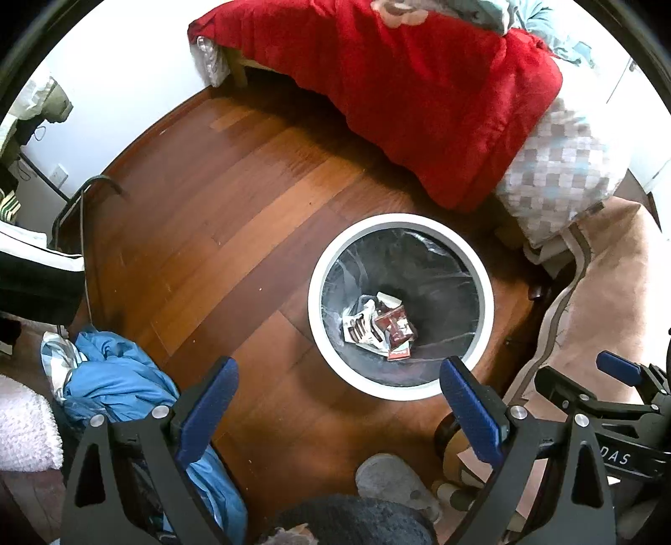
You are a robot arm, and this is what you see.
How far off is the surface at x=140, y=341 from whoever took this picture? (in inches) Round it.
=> about 23in
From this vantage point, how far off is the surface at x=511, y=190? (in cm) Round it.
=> about 45cm
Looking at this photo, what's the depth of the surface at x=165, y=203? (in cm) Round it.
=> about 73cm
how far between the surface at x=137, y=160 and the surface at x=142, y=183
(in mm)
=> about 227mm
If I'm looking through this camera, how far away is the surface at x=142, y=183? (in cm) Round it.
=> about 78cm
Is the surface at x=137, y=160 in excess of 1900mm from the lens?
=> no
